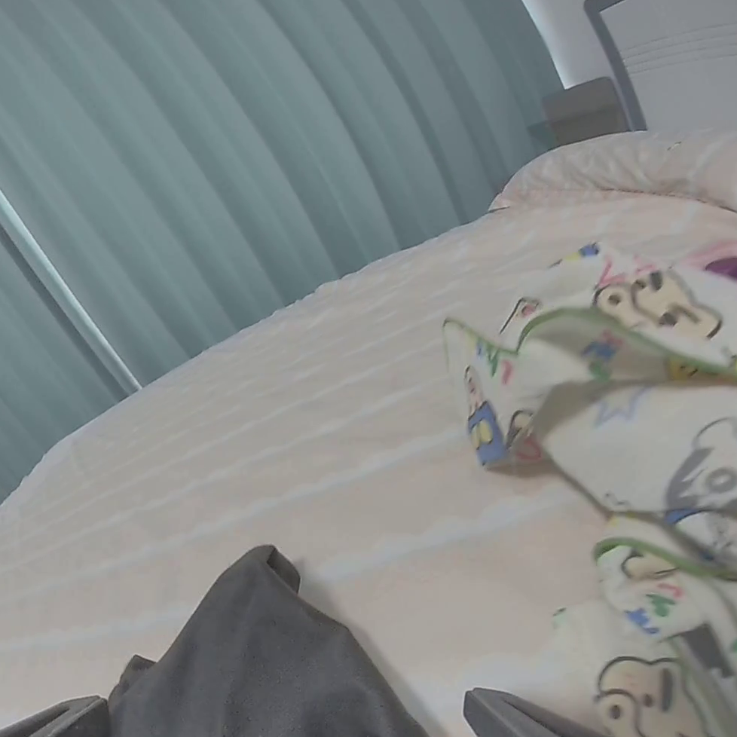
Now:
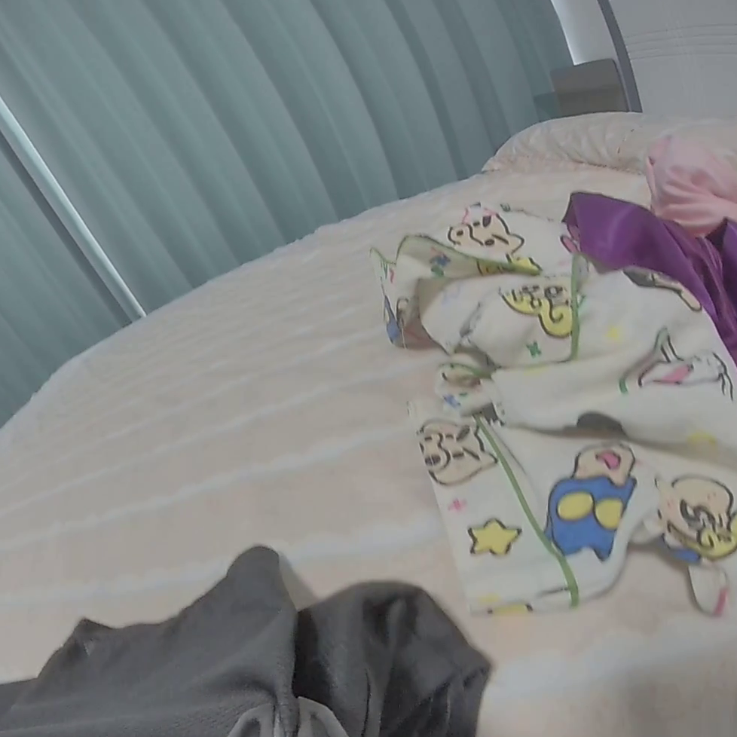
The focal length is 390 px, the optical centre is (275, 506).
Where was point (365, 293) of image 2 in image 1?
[408, 372]
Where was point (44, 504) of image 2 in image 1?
[7, 661]
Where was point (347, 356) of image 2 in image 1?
[411, 485]
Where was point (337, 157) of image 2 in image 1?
[333, 211]
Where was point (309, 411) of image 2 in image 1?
[368, 598]
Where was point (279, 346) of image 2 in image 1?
[299, 453]
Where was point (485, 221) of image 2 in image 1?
[654, 282]
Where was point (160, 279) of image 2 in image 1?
[154, 351]
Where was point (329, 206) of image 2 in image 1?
[329, 266]
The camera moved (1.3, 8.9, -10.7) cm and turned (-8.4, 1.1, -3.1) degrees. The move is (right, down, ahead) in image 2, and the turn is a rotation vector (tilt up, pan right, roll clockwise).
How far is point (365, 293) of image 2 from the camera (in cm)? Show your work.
In image 1: (408, 372)
Lens distortion: too large to triangulate
Estimated depth ≈ 41.0 cm
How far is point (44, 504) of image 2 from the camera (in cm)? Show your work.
In image 1: (7, 661)
Lens distortion: too large to triangulate
Estimated depth ≈ 42.9 cm
